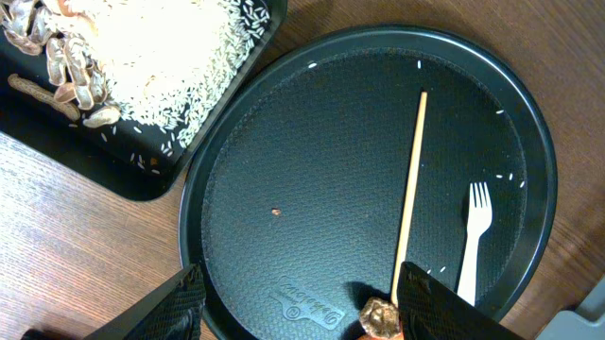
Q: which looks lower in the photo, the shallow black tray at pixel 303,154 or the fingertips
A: The fingertips
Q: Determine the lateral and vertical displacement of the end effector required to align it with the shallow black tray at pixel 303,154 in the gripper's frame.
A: 0.001 meters right, 0.035 meters down
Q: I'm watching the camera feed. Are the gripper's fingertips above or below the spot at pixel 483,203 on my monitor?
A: Below
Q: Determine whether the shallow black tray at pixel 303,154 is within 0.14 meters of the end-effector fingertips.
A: No
